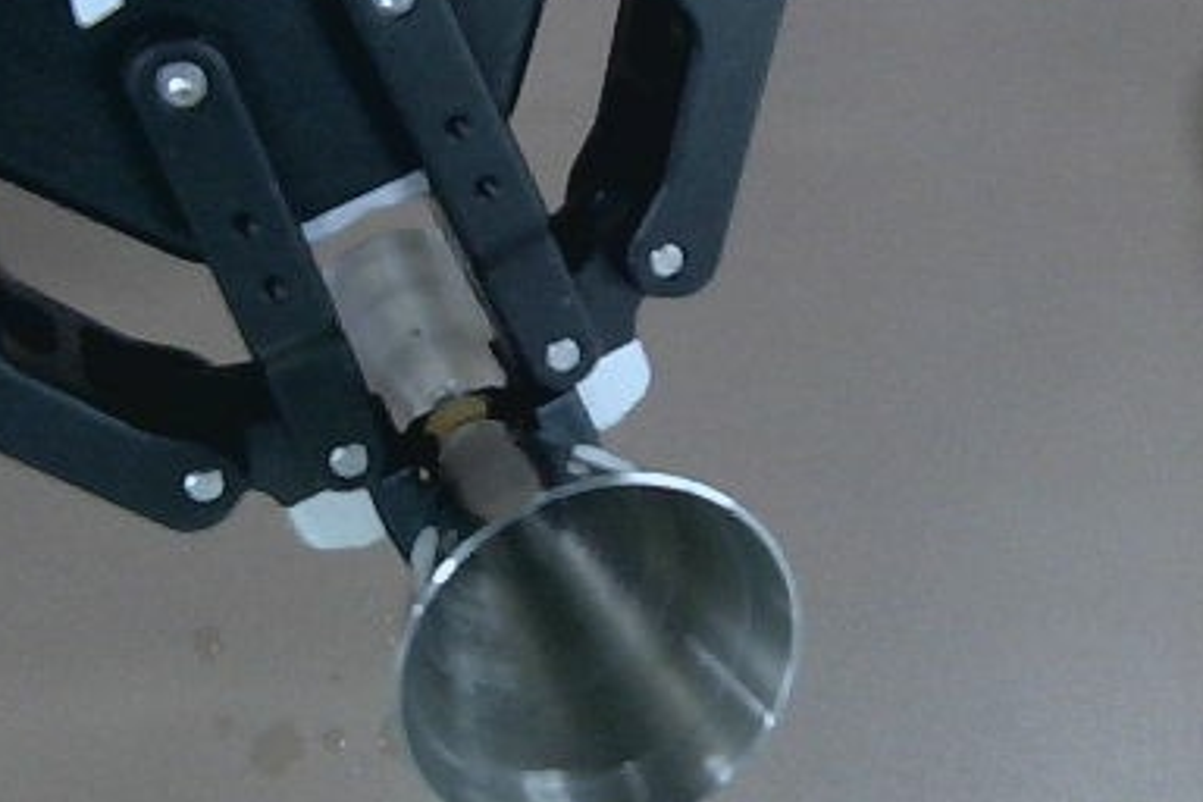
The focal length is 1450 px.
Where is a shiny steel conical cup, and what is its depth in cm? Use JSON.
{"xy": [603, 643], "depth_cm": 19.0}
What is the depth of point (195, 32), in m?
0.166
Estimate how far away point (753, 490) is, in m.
0.389
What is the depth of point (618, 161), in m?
0.206
